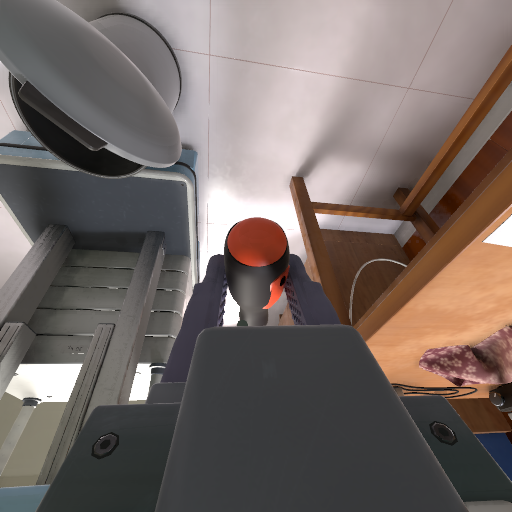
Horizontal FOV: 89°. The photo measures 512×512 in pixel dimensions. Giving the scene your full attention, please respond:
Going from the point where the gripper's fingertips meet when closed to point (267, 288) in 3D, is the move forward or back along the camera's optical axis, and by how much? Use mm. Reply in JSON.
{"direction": "back", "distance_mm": 32}

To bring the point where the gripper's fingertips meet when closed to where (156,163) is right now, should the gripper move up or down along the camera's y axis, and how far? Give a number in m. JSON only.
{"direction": "up", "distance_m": 0.130}

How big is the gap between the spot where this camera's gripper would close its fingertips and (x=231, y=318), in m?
1.667

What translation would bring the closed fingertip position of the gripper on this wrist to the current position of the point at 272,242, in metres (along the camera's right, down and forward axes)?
(0.009, -0.013, -0.046)

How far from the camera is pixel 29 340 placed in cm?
62.9

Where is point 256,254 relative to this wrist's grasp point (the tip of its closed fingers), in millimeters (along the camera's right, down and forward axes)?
(1, -7, -48)

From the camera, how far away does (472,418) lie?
72.4cm

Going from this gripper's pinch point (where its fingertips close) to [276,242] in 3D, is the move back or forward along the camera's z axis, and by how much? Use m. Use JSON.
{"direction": "back", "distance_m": 0.045}

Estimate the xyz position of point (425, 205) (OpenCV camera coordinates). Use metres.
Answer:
(0.701, -0.209, 1.070)

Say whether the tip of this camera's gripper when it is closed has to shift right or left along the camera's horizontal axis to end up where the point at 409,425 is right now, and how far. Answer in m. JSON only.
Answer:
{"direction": "right", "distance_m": 0.020}

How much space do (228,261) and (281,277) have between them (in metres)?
0.028

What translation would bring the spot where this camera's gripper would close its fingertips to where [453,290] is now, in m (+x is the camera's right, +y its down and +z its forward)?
(0.194, 0.027, 0.085)

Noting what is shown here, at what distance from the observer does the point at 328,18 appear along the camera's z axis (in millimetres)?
662

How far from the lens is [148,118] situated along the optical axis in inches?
13.25

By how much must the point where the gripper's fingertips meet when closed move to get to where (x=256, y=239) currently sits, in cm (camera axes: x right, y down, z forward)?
(0.1, -1.4, -4.6)

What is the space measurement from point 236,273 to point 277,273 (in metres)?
0.020

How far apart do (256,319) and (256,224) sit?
9.4 centimetres

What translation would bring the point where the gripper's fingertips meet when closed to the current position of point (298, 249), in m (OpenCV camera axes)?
(0.214, -0.039, 1.129)

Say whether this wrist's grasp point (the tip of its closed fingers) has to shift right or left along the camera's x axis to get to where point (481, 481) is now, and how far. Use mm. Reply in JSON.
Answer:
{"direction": "right", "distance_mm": 40}

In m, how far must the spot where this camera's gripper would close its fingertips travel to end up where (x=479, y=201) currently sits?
0.181
